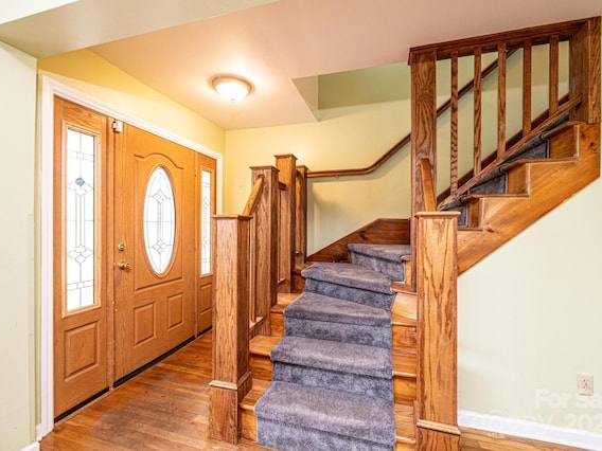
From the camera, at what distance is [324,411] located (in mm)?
1528

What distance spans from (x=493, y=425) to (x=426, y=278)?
3.87ft

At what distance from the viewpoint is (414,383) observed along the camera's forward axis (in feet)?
5.22

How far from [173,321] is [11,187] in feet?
5.56

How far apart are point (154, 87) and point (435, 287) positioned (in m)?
2.71

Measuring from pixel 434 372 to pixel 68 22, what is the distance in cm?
239

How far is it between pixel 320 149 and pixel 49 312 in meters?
2.72

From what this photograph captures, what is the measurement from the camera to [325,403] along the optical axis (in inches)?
62.5

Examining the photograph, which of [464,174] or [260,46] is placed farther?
[464,174]

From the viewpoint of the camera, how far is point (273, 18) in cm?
168

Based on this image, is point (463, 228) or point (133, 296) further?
point (133, 296)

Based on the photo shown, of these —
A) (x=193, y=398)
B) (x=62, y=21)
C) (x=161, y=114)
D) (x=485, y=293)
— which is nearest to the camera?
(x=62, y=21)

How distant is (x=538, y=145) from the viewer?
1.91 meters

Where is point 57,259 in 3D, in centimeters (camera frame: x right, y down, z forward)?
(-154, 22, 179)

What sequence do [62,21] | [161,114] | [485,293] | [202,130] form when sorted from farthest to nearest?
[202,130], [161,114], [485,293], [62,21]

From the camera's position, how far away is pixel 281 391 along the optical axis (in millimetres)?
1713

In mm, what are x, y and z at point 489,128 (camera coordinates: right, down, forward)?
(1779, -916, 2606)

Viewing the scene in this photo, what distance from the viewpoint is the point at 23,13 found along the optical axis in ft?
4.15

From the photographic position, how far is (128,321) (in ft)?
7.46

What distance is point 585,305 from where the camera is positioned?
5.22ft

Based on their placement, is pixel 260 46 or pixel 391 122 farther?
pixel 391 122

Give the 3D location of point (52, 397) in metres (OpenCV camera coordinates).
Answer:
(-1.53, 1.06, 1.75)

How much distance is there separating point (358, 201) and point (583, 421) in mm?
2292
